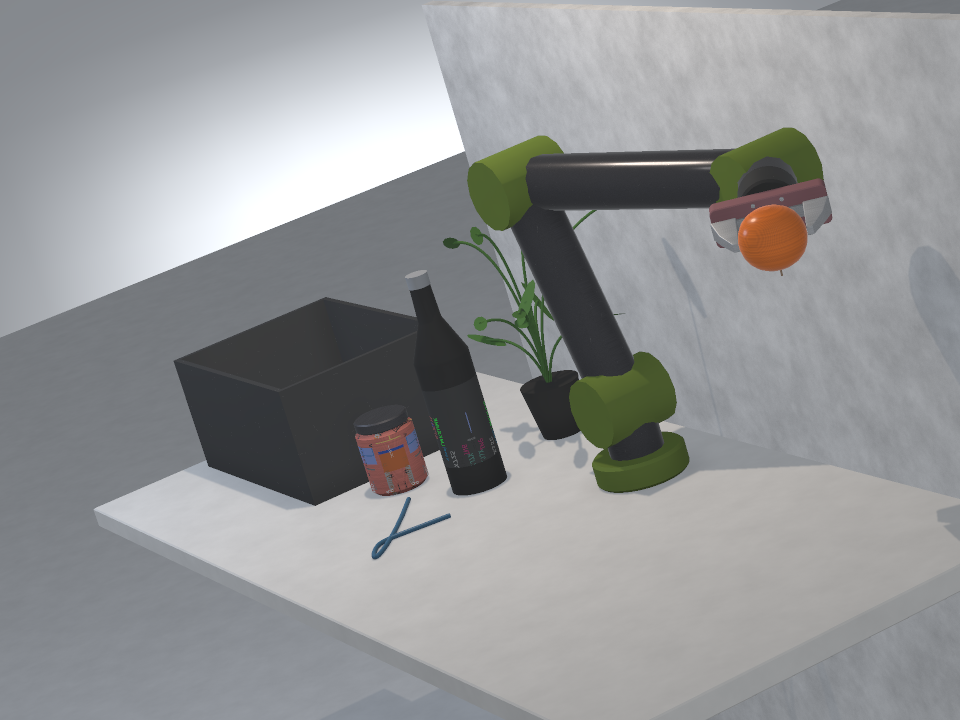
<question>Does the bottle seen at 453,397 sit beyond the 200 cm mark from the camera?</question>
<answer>Yes.</answer>
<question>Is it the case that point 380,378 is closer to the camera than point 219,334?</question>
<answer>Yes.</answer>
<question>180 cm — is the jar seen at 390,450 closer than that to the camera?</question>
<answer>No.</answer>
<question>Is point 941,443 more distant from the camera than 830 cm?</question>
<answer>No.</answer>
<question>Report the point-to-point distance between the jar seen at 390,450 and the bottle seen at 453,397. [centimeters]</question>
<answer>16</answer>
